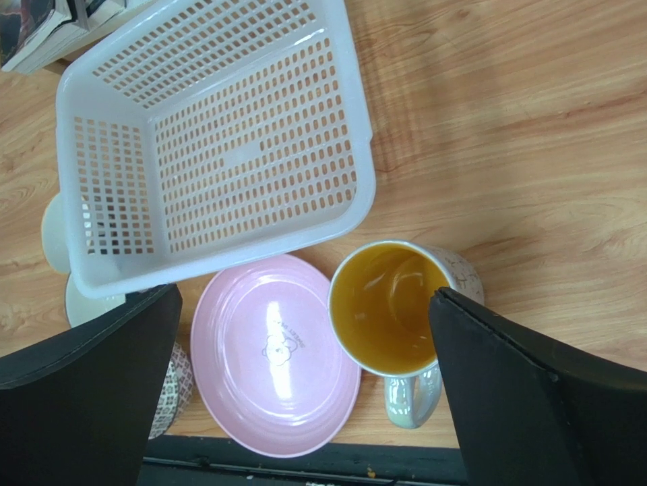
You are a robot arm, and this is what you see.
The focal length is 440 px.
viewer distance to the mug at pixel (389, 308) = 15.3 in
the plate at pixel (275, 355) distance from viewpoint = 17.9 in
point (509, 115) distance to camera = 14.4 in
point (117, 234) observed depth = 19.4 in
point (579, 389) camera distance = 2.7 in
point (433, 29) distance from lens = 15.6 in
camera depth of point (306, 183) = 17.4 in
